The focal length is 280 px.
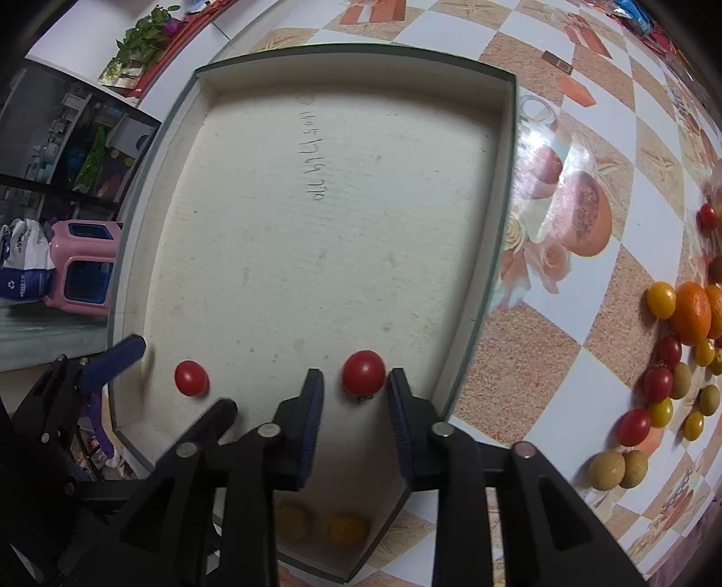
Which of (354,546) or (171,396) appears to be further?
(171,396)

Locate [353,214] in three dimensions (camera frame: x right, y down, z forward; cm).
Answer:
(-0.1, -4.5, 13.0)

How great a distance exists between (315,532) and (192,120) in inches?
12.05

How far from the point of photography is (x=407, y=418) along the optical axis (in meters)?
0.09

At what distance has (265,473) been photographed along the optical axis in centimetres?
6.1

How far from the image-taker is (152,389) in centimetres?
17.0

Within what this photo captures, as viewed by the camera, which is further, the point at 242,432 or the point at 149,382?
the point at 149,382

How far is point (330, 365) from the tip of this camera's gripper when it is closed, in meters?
0.02

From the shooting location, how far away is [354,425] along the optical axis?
132 millimetres

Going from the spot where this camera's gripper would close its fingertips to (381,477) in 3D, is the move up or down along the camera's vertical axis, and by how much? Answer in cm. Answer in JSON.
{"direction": "down", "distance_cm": 5.5}

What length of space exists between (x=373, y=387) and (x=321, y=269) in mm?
61

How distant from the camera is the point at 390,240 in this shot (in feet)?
0.41

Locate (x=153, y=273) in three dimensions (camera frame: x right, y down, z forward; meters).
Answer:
(-0.149, -0.025, 0.166)

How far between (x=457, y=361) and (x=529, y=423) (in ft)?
0.21

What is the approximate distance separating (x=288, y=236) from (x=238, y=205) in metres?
0.04

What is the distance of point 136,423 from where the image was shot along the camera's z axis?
0.17m

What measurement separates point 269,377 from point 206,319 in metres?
0.06

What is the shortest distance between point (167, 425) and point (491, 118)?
30.1 cm

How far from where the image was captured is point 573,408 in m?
0.11

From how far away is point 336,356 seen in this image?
133 mm

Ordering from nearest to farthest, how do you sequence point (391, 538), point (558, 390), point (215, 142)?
point (558, 390), point (391, 538), point (215, 142)

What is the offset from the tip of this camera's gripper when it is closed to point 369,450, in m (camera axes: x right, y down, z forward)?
(0.007, 0.037, 0.002)

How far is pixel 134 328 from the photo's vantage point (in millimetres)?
161

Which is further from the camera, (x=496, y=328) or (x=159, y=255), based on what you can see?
(x=159, y=255)

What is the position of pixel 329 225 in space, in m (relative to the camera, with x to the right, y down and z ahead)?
(-0.013, -0.041, 0.133)

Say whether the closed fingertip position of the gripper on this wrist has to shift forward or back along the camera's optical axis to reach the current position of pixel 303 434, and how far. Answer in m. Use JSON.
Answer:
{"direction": "back", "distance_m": 0.050}

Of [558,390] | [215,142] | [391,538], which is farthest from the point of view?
[215,142]
